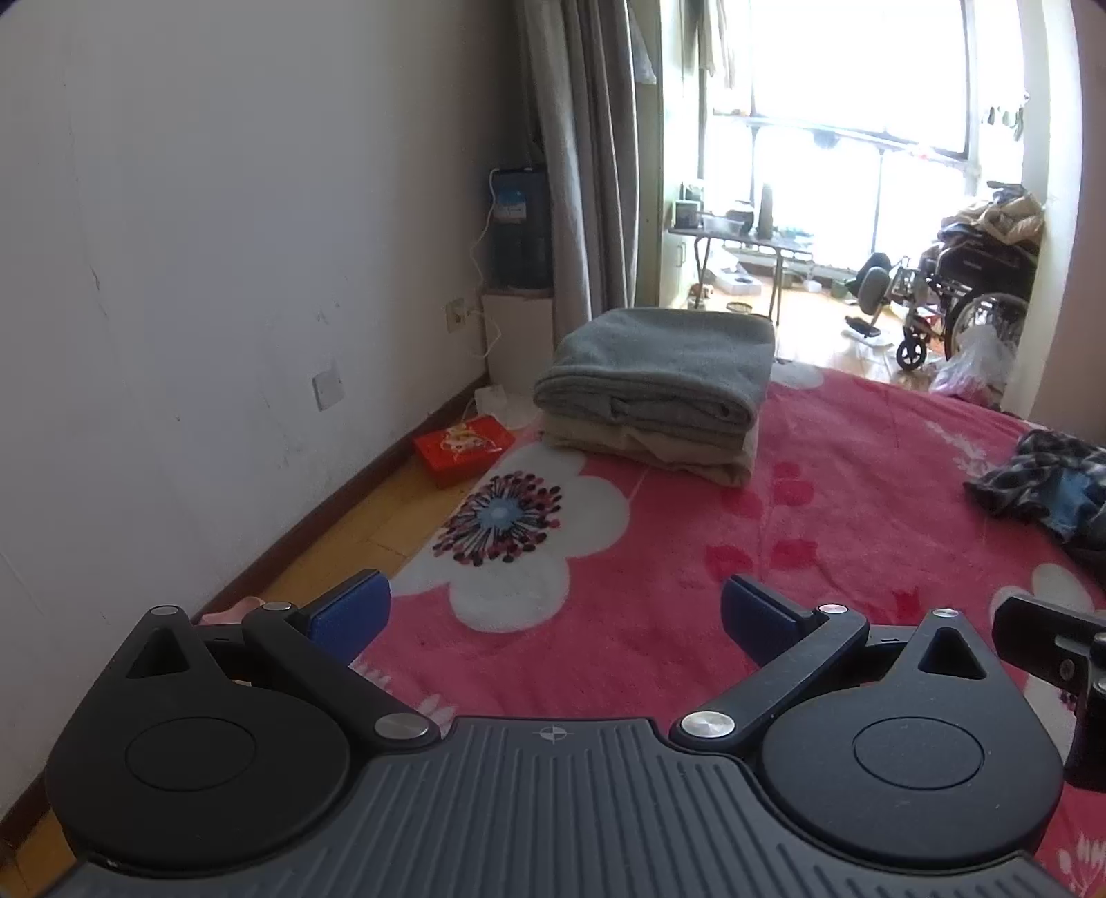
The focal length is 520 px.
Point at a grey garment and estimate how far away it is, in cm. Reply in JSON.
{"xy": [689, 375], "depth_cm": 48.8}
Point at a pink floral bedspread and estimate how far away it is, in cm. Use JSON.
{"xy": [566, 593], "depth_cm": 39.4}
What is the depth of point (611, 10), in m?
1.11
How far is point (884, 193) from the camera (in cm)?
234.1
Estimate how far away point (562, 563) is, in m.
0.42
